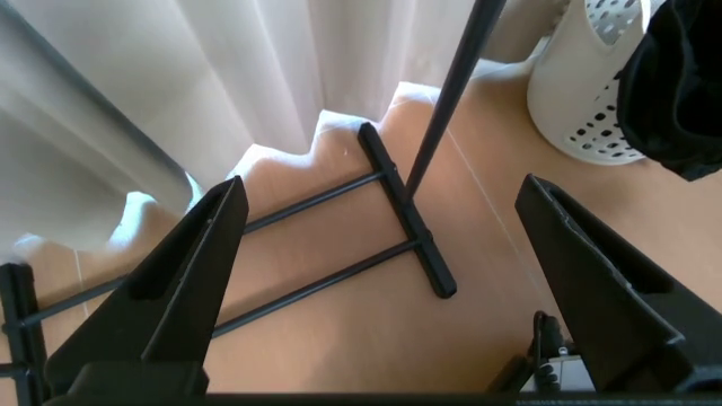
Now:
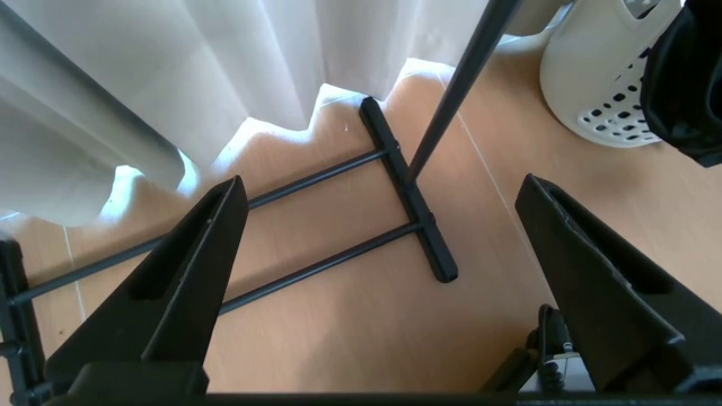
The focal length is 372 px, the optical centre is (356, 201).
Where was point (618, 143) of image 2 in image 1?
[605, 161]
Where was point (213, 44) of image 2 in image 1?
[221, 75]
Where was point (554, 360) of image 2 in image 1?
[549, 363]
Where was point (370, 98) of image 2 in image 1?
[368, 123]
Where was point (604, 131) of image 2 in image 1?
[590, 149]
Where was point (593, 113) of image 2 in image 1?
[578, 132]
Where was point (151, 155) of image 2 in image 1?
[162, 178]
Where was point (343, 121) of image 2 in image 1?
[342, 145]
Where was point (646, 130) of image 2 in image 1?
[628, 147]
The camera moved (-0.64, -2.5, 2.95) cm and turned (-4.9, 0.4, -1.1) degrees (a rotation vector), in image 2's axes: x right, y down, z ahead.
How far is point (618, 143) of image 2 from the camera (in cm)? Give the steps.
Same point in image 1: (605, 161)
Lens distortion: small
Corrected for the turn = (605, 161) rotated by (4.9, -0.4, 1.1) degrees = (605, 134)
Shift in x = 605 - 618 = -13 px
Pixels from centre = 605 - 356 = 249 px
Depth = (focal length * move right - pixels from centre * move ahead) / shift = (372 * (-0.64) - 249 * 2.95) / (-13) = (-238.08 - 734.55) / (-13) = -972.63 / (-13) = 74.8 cm
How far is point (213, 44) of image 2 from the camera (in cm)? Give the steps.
Same point in image 1: (221, 75)
Lens distortion: small
Corrected for the turn = (221, 75) rotated by (4.9, -0.4, 1.1) degrees = (216, 35)
Shift in y = 35 - 44 = -9 px, too small to triangulate
Depth by eye: about 51.3 cm
